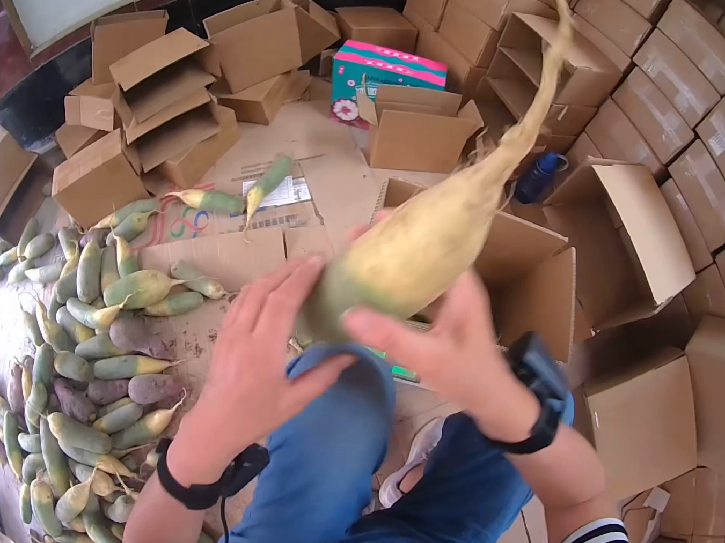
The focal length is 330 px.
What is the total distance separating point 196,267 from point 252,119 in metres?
0.523

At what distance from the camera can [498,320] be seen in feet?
2.419

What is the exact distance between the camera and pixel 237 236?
0.794m

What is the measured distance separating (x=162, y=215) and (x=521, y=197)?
1.133 metres

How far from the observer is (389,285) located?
0.160m

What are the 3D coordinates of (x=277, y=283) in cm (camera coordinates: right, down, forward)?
(-5.4, 0.7, 20.7)

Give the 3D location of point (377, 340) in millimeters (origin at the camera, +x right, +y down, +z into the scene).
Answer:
(8, 37, 176)

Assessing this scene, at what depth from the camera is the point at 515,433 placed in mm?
198

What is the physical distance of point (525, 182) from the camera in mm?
941

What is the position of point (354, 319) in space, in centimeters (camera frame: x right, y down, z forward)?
(-0.4, 2.6, 17.6)

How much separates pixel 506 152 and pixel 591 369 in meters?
1.068

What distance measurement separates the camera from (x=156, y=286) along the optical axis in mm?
658

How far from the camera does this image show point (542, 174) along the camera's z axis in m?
0.915

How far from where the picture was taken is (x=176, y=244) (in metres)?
0.744

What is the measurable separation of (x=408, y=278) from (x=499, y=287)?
2.111ft

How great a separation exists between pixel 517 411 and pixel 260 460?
0.221 metres

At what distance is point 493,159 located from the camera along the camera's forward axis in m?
0.118
